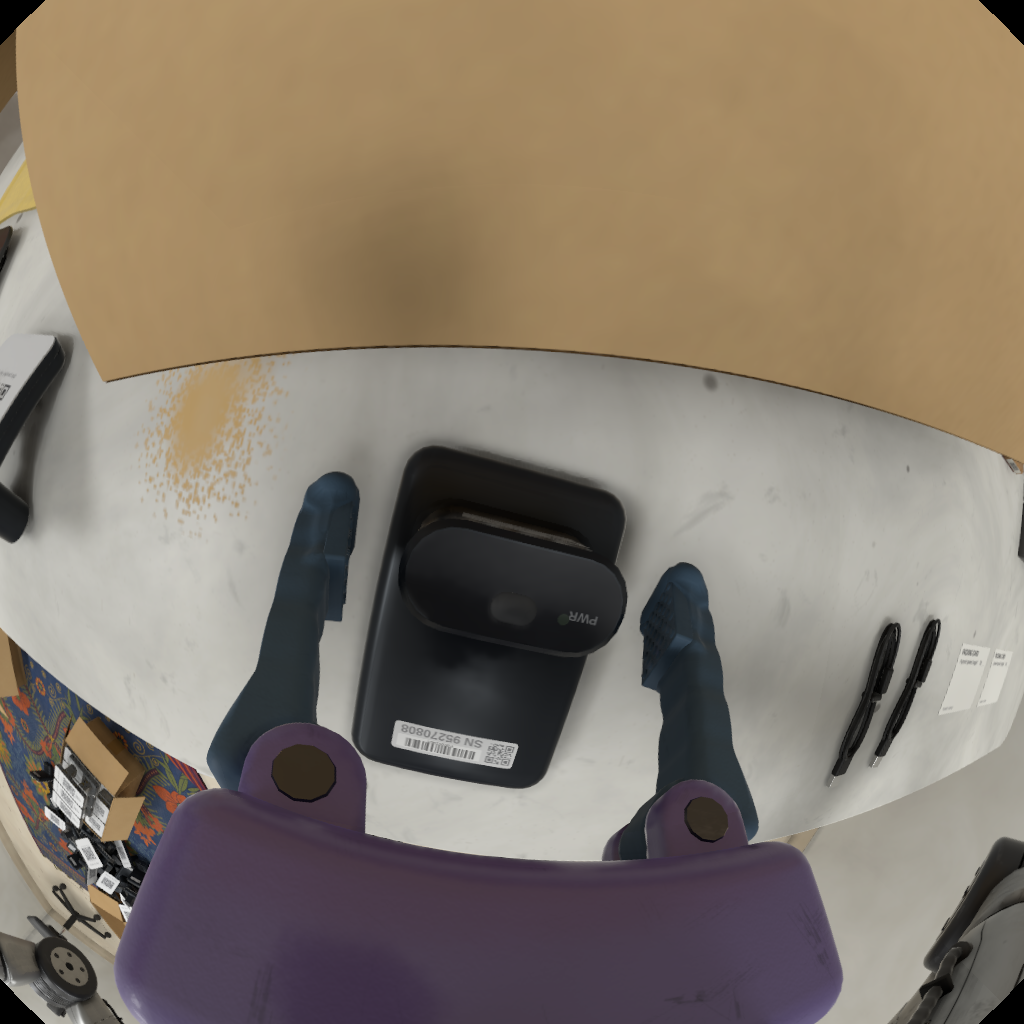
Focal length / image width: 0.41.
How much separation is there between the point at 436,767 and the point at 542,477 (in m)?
0.129

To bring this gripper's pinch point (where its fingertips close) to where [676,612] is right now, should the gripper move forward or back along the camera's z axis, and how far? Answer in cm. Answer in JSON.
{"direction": "back", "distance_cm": 2.4}

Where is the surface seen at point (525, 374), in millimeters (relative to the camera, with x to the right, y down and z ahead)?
(6, -58, 170)

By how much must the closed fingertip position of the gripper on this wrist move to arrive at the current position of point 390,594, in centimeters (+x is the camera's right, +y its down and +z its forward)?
(-4.5, 1.6, 1.4)

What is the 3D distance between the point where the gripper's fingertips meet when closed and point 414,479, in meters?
0.046

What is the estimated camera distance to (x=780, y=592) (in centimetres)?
18.8

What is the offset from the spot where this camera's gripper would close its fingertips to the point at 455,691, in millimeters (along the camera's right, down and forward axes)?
(-22, 56, 18)

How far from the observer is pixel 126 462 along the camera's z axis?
5.94 inches

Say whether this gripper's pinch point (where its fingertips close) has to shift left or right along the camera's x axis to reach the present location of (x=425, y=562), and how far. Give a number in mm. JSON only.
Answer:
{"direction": "left", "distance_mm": 21}

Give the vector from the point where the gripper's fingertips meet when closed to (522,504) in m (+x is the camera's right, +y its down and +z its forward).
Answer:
(0.004, -0.017, 0.017)

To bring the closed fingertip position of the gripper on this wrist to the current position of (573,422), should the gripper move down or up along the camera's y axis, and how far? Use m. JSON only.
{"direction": "up", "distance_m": 0.052}

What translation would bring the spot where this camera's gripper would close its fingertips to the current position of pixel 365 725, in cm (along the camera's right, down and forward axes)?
(-6.0, 7.4, 1.4)

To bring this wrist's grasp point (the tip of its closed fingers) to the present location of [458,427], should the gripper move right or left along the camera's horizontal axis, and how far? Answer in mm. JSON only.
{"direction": "left", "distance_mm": 22}

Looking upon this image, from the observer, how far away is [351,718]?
0.168 meters

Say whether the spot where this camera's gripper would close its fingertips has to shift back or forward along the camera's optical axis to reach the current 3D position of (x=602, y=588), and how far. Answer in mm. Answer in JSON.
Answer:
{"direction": "back", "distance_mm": 28}

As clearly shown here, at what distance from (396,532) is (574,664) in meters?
0.086

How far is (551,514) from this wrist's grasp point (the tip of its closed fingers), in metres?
0.027

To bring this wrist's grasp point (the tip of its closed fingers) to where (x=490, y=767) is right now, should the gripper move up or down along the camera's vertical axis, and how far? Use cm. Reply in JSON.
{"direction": "down", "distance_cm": 9.5}

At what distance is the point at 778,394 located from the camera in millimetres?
184

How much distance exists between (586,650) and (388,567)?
0.080m
